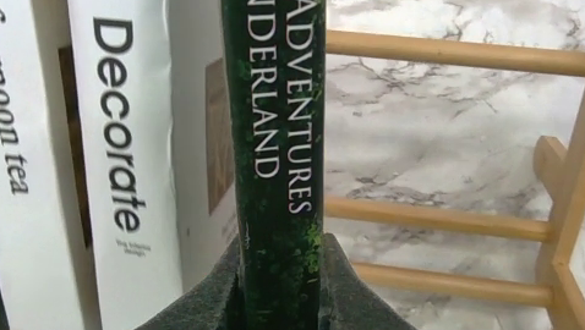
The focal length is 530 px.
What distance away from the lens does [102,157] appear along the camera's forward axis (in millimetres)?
211

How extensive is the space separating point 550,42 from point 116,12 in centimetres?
40.7

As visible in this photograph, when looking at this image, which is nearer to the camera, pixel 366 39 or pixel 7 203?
pixel 7 203

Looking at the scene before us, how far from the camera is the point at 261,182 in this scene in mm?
84

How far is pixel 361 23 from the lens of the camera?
493 millimetres

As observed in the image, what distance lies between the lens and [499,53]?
1.055 feet

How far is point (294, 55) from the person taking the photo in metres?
0.075

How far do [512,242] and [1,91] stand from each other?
35.3 cm

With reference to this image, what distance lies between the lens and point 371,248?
0.411 metres

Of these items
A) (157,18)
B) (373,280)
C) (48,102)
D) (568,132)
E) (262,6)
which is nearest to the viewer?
(262,6)

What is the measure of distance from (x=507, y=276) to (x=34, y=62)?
34.4 centimetres

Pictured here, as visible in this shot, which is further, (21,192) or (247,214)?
(21,192)

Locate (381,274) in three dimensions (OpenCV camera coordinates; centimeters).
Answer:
(6.1, 7.5, 36.1)

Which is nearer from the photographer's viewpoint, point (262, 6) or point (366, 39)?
point (262, 6)

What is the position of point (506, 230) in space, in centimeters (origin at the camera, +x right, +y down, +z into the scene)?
(14.9, 4.6, 36.4)

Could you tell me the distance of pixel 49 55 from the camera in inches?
8.03

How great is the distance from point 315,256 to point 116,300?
173mm

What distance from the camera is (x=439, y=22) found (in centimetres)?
48.5

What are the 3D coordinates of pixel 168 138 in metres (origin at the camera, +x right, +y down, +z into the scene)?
(-0.047, -0.010, 0.205)

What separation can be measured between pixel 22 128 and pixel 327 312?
175 mm

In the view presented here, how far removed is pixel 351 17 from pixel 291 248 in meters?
0.436

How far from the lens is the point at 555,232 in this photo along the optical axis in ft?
1.154

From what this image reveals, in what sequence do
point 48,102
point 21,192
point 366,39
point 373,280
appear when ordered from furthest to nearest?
point 373,280 → point 366,39 → point 21,192 → point 48,102
